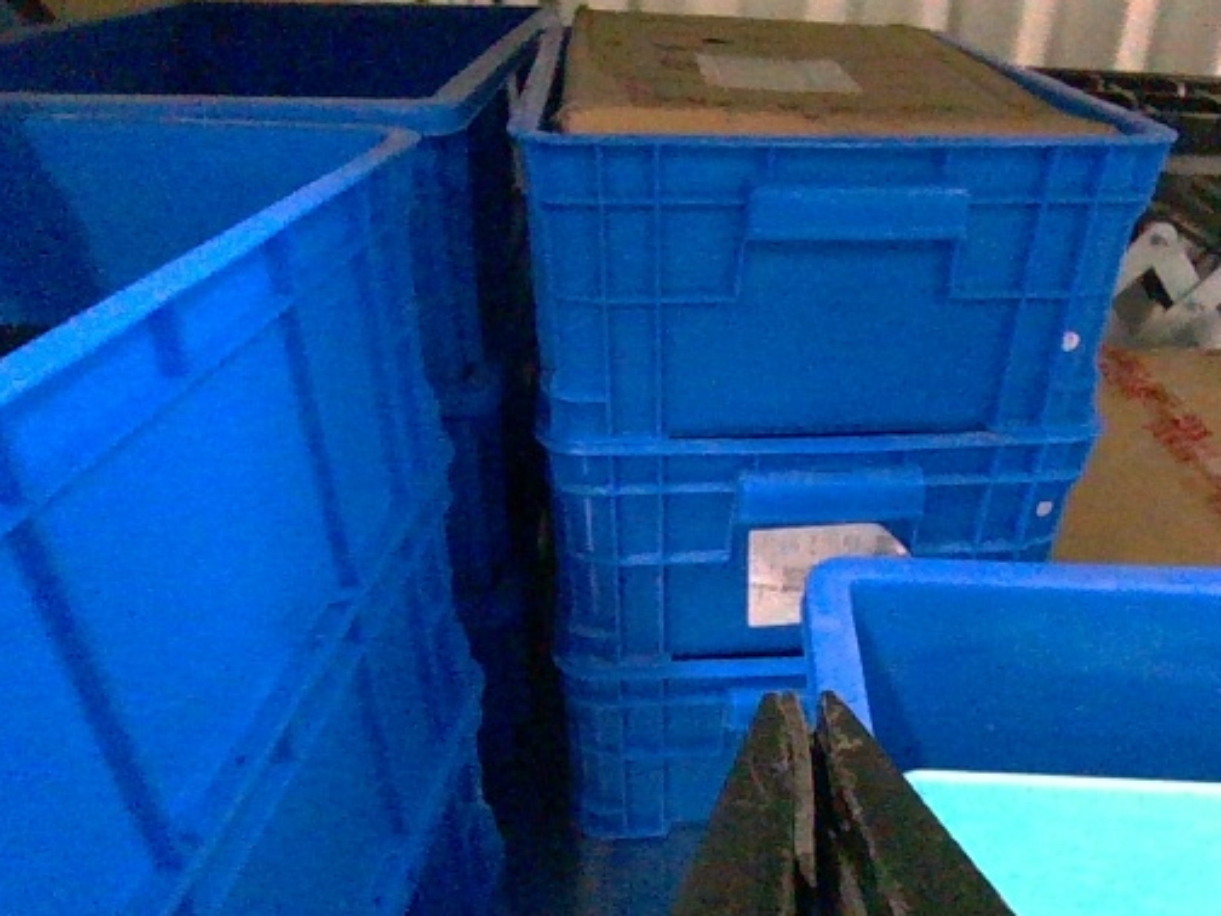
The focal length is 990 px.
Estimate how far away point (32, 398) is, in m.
0.22
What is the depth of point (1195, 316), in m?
1.00
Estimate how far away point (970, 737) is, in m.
0.42
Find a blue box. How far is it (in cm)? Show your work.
Pixel: (735, 284)
Edges: (531, 234), (1116, 275)
Apparent size = √((1116 − 531)² + (275 − 234)²) = 586 px
Actual size ≈ 29.9 cm
Distance from the camera = focal length × actual size ÷ apparent size = 990 × 29.9 ÷ 586 = 50.5 cm
